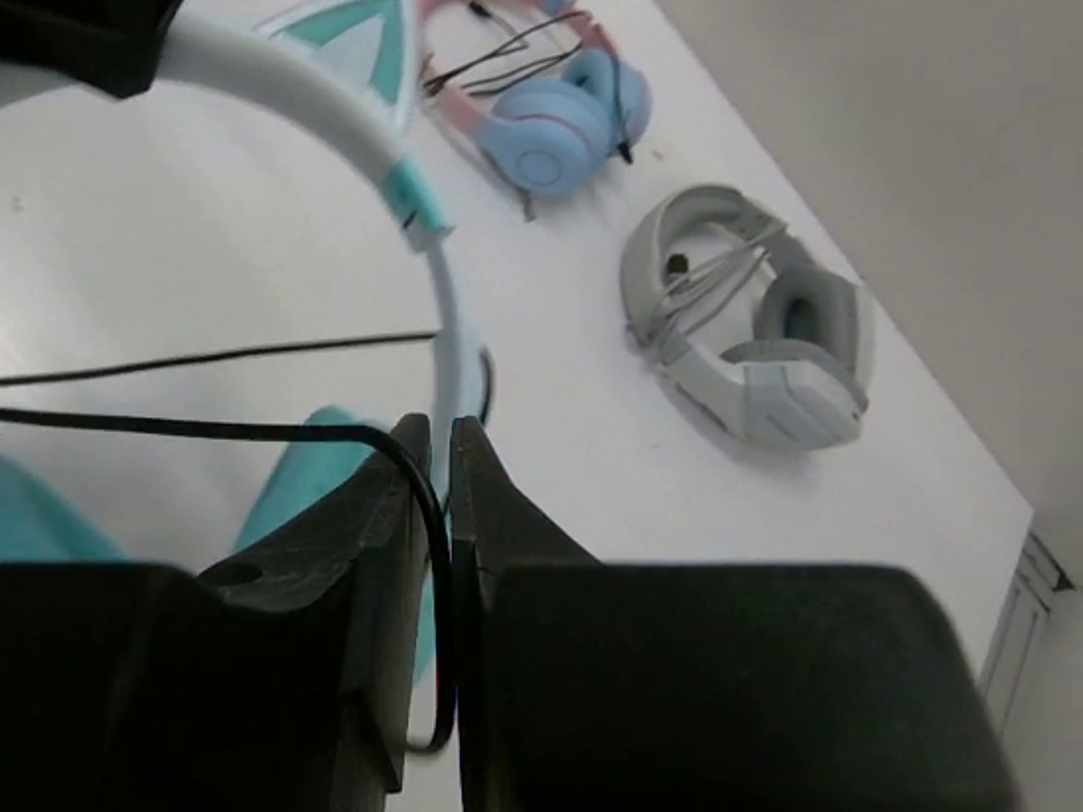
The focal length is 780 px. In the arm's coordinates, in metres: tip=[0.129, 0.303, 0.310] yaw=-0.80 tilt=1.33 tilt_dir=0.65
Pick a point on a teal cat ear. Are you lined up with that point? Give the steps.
Teal cat ear: at (361, 34)
Spot straight below the gripper: (205, 589)
Error right in the picture ≈ -0.012 m (as if seen from straight overhead; perspective puts the point's pixel right of the landing spot)
Error up in the picture ≈ 0.129 m
Picture right, in the arm's axes = (cos(yaw), sin(yaw)) = (cos(-0.80), sin(-0.80)) = (0.697, -0.717)
Picture up, in the arm's axes = (-sin(yaw), cos(yaw)) = (0.717, 0.697)
Move = error right * picture right + error up * picture up = -0.012 * (0.697, -0.717) + 0.129 * (0.717, 0.697) = (0.084, 0.099) m
Target = tip + move = (0.129, 0.303) + (0.084, 0.099) = (0.213, 0.402) m
Length of the move = sqrt(0.084^2 + 0.099^2) = 0.130 m
Lined up (within 0.02 m)? 0.130 >= 0.02, so no
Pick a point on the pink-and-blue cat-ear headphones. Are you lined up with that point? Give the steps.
Pink-and-blue cat-ear headphones: at (551, 133)
Spot straight below the gripper: (205, 589)
Error right in the picture ≈ 0.176 m
Error up in the picture ≈ 0.299 m
Picture right, in the arm's axes = (cos(yaw), sin(yaw)) = (cos(-0.80), sin(-0.80)) = (0.697, -0.717)
Picture up, in the arm's axes = (-sin(yaw), cos(yaw)) = (0.717, 0.697)
Move = error right * picture right + error up * picture up = 0.176 * (0.697, -0.717) + 0.299 * (0.717, 0.697) = (0.337, 0.082) m
Target = tip + move = (0.129, 0.303) + (0.337, 0.082) = (0.466, 0.385) m
Length of the move = sqrt(0.337^2 + 0.082^2) = 0.347 m
Lined up (within 0.02 m)? 0.347 >= 0.02, so no
